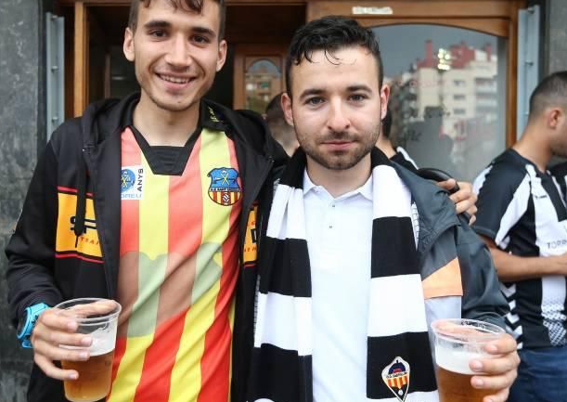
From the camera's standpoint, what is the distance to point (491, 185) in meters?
2.90

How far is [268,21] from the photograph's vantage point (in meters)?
4.39

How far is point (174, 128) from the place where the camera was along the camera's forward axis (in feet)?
6.01

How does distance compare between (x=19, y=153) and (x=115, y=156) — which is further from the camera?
(x=19, y=153)

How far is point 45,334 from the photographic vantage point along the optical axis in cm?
139

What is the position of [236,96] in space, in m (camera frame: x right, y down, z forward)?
(-0.43, -0.95, 4.70)

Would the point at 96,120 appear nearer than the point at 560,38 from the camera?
Yes

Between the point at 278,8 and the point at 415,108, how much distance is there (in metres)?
1.35

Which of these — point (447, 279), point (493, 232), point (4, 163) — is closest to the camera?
point (447, 279)

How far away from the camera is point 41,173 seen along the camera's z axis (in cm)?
173

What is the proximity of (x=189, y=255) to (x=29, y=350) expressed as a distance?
262 centimetres

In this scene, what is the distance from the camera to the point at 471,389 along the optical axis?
1.37m

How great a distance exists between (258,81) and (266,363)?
3405 millimetres

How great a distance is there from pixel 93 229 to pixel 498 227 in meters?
2.07

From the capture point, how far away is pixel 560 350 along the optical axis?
2887mm

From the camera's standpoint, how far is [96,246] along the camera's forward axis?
1.67 meters

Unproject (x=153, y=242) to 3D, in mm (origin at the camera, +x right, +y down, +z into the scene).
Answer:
(-427, 137, 1692)

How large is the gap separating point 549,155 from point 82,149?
268 cm

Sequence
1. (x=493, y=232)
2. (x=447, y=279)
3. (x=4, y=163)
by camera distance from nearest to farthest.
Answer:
1. (x=447, y=279)
2. (x=493, y=232)
3. (x=4, y=163)

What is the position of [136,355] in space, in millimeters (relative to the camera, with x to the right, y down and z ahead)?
(-472, 495, 1660)

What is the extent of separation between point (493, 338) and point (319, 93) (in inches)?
34.1

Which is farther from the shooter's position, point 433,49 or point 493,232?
point 433,49

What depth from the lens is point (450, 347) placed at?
4.60ft
